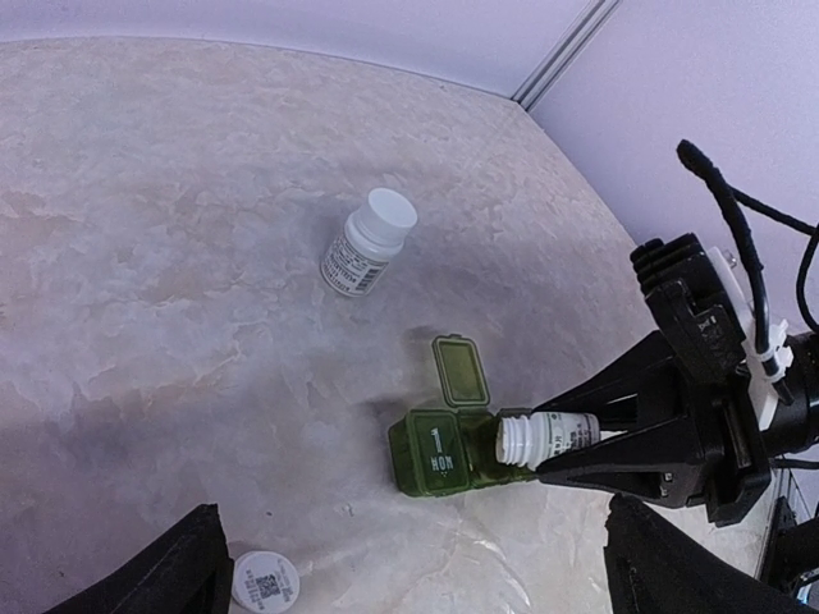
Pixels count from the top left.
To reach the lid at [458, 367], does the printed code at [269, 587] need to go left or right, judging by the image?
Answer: right
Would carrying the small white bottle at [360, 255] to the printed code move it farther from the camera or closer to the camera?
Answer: closer
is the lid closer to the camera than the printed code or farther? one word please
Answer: farther
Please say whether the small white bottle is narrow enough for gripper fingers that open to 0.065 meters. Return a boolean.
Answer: true
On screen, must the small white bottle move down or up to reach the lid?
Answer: down
